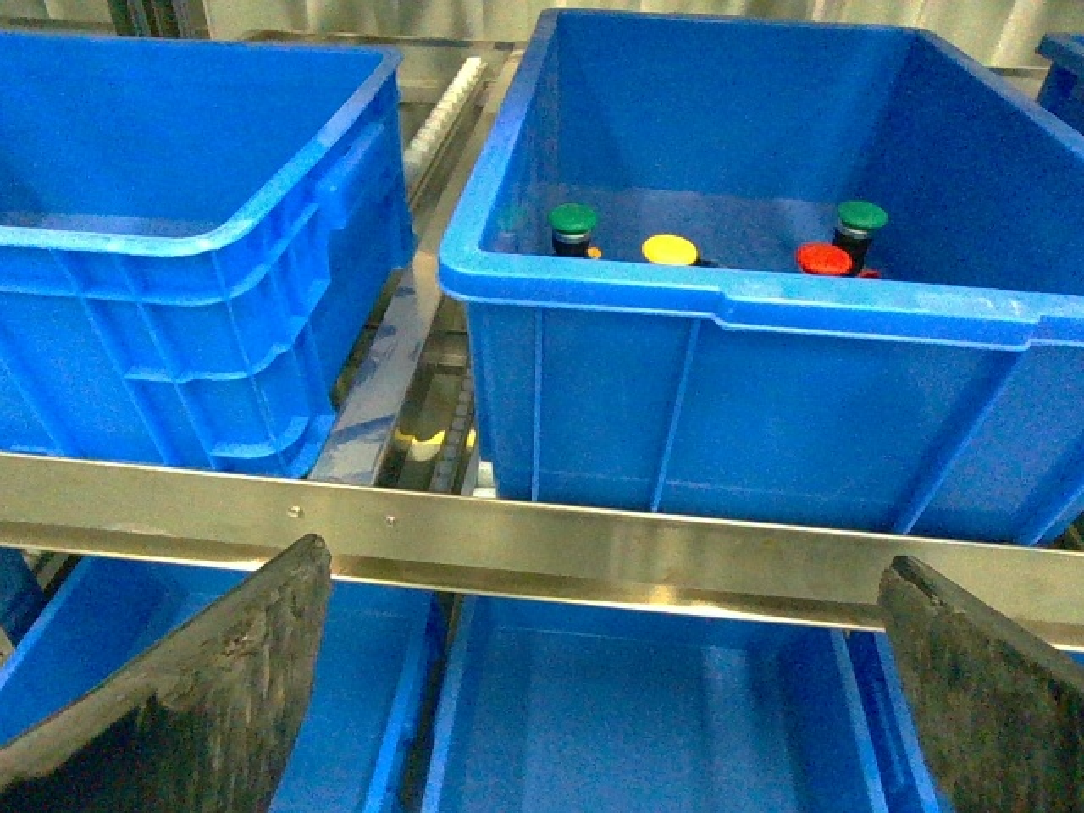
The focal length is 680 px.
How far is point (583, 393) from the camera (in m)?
0.330
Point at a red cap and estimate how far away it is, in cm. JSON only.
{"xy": [818, 258], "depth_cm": 55.6}
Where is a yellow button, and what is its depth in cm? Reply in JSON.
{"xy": [664, 249], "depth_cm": 55.8}
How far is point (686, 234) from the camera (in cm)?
70.6
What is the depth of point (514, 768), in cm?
77.1
